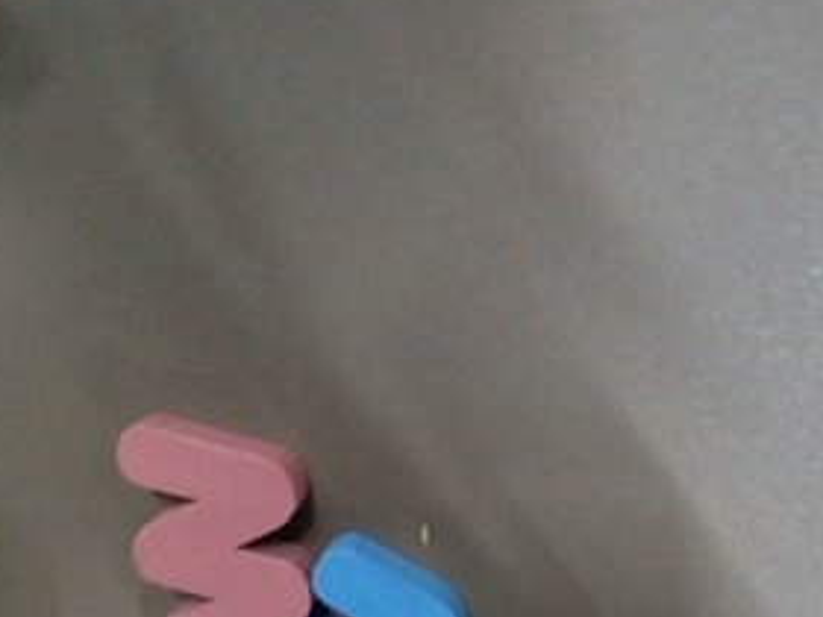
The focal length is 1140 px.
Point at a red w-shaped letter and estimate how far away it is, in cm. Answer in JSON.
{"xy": [242, 486], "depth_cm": 15.3}
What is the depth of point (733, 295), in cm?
14.8
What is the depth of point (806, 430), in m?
0.148
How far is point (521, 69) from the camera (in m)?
0.149
